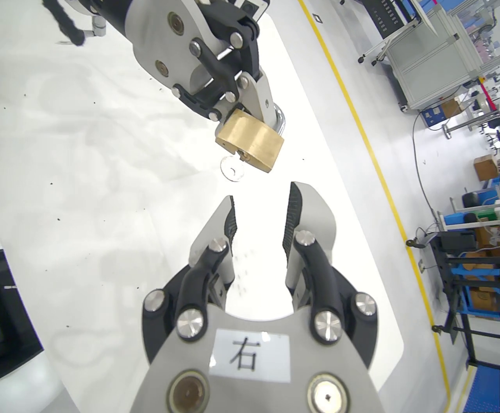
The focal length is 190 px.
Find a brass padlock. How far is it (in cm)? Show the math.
Location: (250, 140)
Endpoints: (224, 123), (277, 156)
Span in the image = sqrt((277 - 224)^2 + (156 - 123)^2) = 62 px
True span ≈ 4.6 cm
Distance = focal length * true span / span in the image = 190 * 4.6 / 62 = 14.1 cm
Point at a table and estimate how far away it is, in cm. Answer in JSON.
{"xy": [97, 164], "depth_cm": 25.4}
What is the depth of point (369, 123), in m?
2.129
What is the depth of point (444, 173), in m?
2.911
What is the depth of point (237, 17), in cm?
10.1
